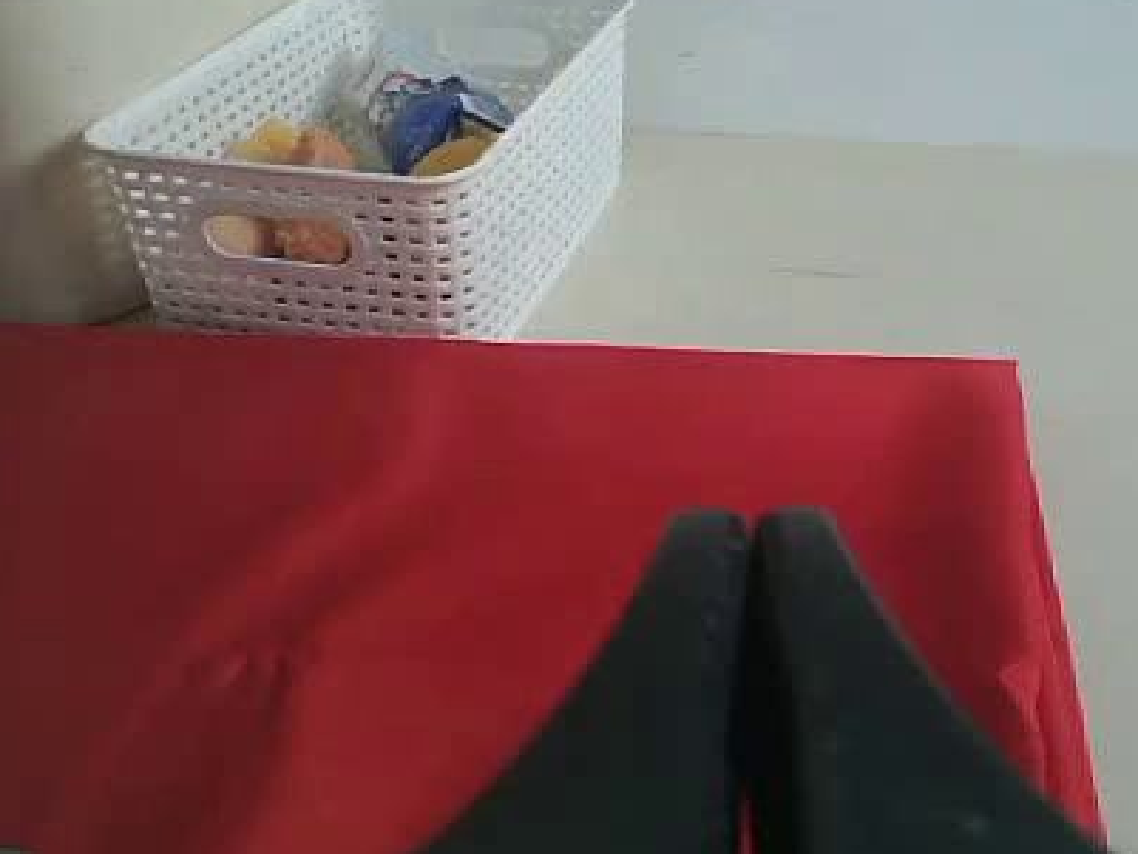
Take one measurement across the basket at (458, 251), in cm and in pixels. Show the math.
Actual size ≈ 21.7 cm
Edge pixels: (89, 143), (616, 162)
Size in the image = √((616 − 89)² + (162 − 143)²) = 527 px
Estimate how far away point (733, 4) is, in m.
0.68
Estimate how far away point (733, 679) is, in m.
0.09
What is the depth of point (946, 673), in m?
0.35
